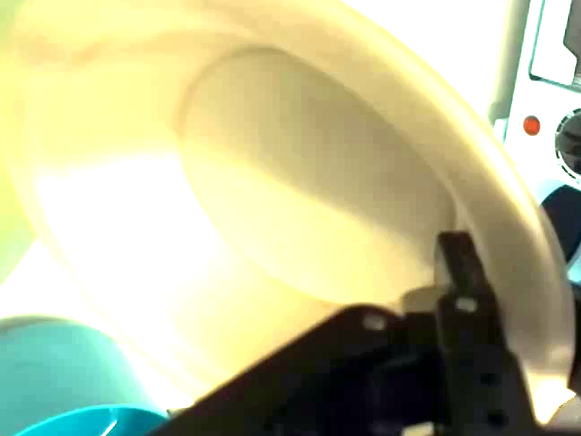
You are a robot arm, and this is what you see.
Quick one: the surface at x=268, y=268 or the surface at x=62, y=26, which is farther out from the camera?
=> the surface at x=268, y=268
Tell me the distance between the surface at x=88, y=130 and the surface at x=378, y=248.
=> 8.8 centimetres
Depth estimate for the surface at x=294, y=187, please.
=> 19.2 centimetres
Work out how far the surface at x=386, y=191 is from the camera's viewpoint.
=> 17.5 centimetres
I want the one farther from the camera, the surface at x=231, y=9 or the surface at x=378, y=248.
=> the surface at x=378, y=248
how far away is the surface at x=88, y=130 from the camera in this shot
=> 18.6 centimetres
